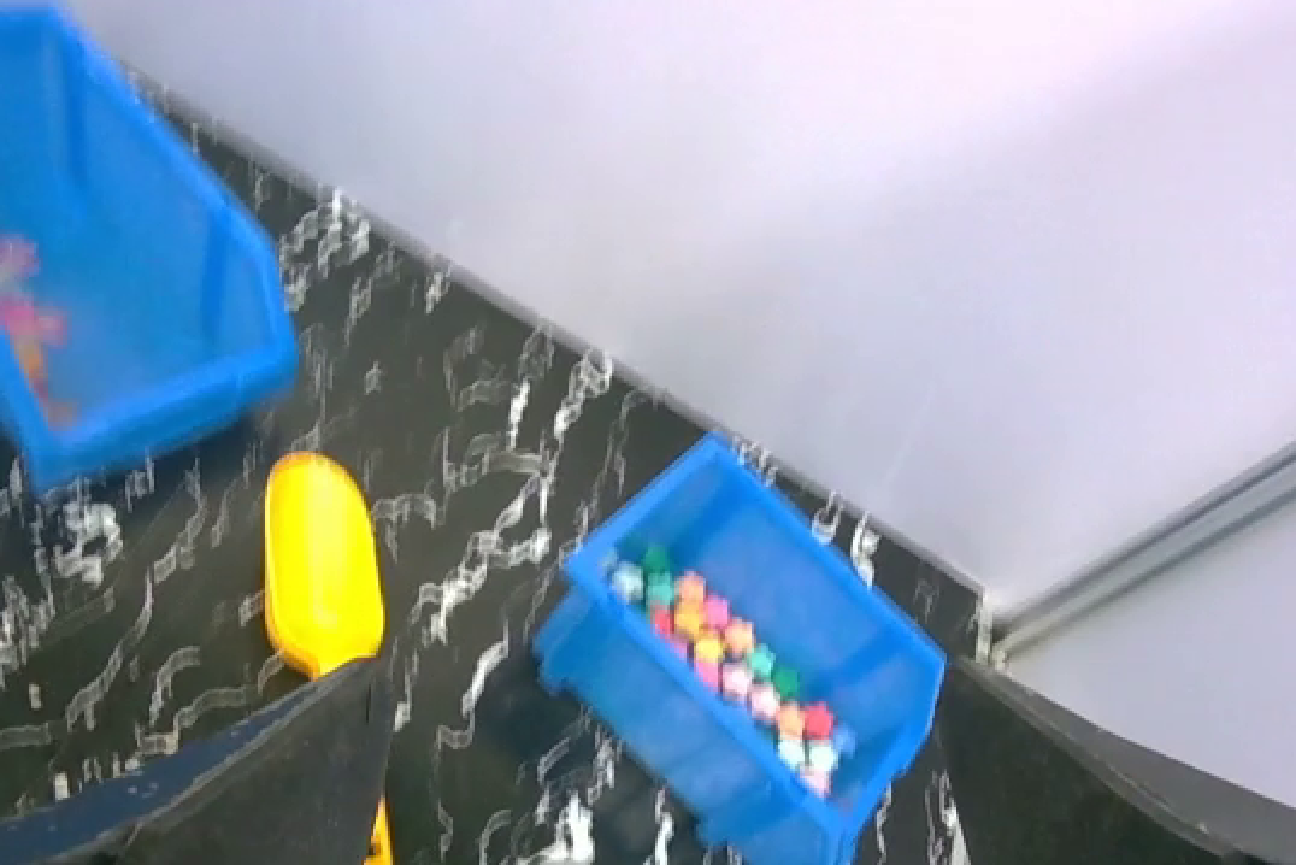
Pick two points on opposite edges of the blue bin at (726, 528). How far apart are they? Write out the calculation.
Physical span ≈ 17.5 cm
Edges: (656, 772), (852, 569)
Apparent span = sqrt((852 - 656)^2 + (772 - 569)^2) = 282 px
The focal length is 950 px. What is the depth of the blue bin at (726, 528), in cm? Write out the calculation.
Depth = focal length * physical span / apparent span = 950 * 17.5 / 282 = 59.0 cm
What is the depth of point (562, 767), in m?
0.565
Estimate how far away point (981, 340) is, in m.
0.641
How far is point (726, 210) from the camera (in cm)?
62.4
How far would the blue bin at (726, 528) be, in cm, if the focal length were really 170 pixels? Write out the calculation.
Depth = focal length * physical span / apparent span = 170 * 17.5 / 282 = 10.5 cm
